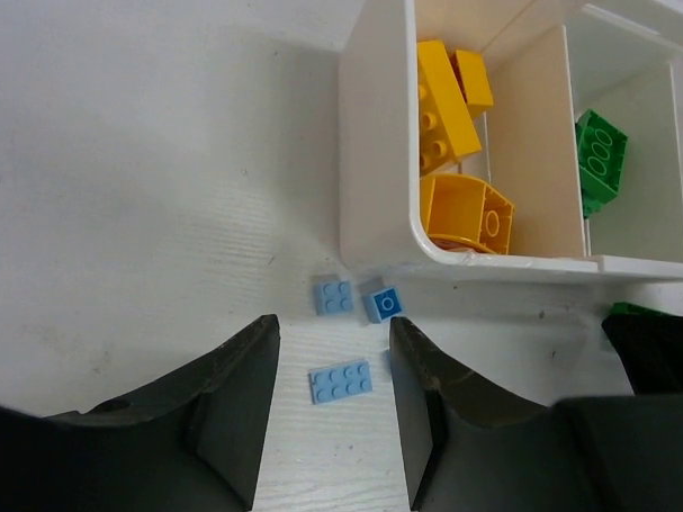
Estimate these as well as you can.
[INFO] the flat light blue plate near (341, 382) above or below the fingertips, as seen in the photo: below
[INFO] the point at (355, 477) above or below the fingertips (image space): below
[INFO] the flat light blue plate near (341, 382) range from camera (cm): 22.2
